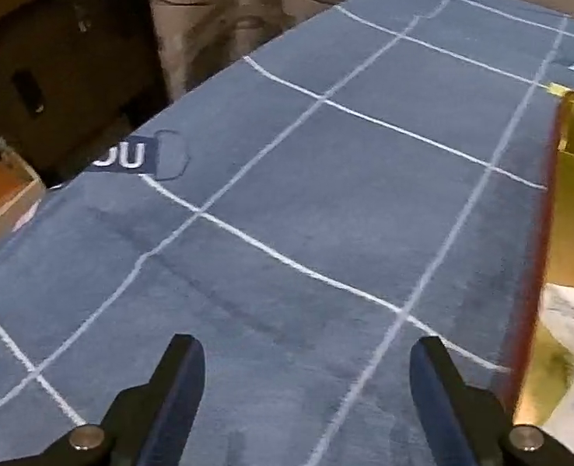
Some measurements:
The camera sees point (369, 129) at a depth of 29.9 cm.
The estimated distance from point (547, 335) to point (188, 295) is 16.0 cm.
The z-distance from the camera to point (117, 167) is 27.6 cm.
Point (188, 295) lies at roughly 22.2 cm from the camera.
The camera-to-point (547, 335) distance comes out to 16.7 cm.
